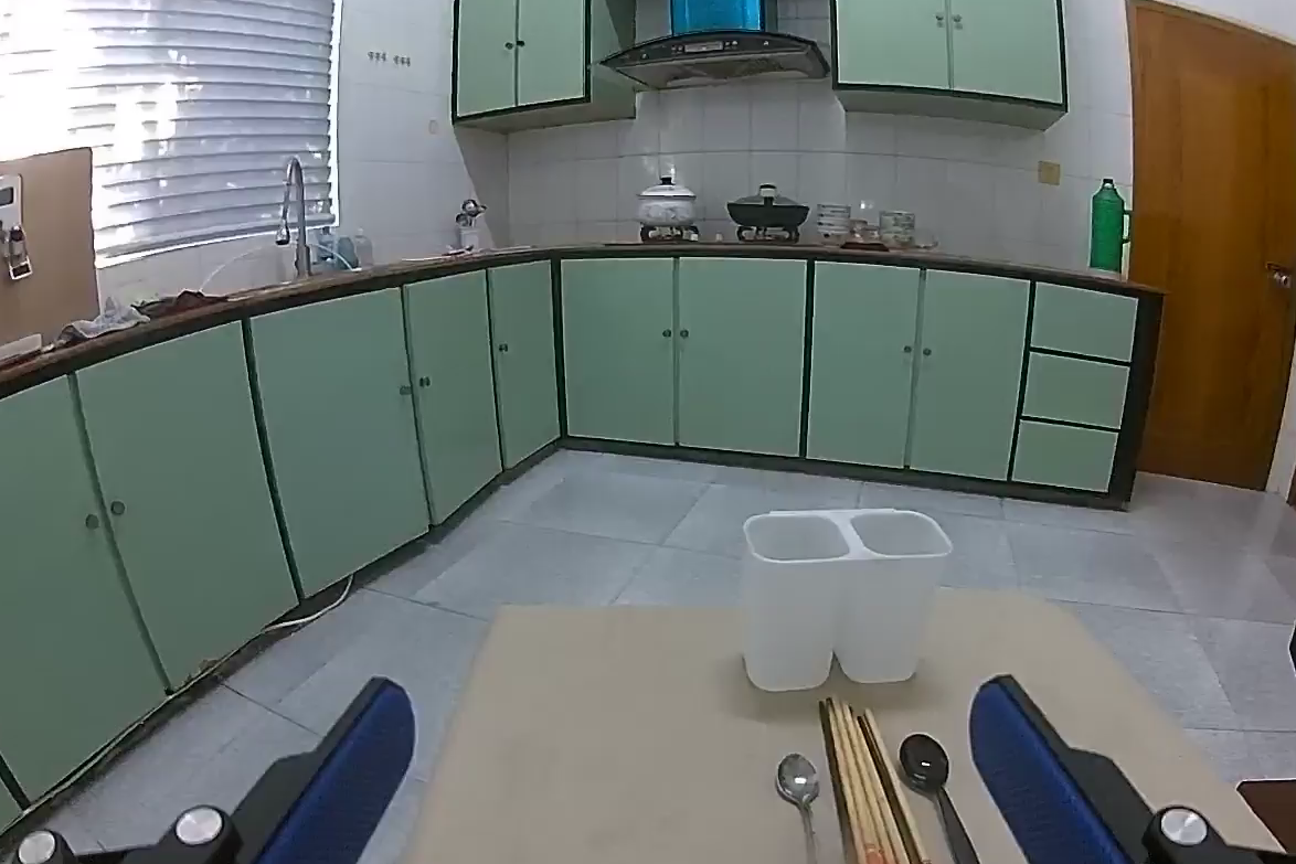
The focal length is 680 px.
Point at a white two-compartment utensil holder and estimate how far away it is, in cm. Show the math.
Position in the image: (839, 585)
Endpoints: (740, 601), (931, 597)
Span in the image = √((931 − 740)² + (601 − 597)²) = 191 px
True span ≈ 14.4 cm
Distance from the camera = focal length × true span / span in the image = 680 × 14.4 / 191 = 51.3 cm
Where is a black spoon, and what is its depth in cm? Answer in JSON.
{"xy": [924, 765], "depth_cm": 41.0}
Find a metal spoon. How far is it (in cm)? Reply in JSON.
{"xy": [796, 779], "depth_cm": 41.7}
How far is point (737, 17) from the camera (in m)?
2.049
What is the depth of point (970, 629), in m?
0.581
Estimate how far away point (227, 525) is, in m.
1.197
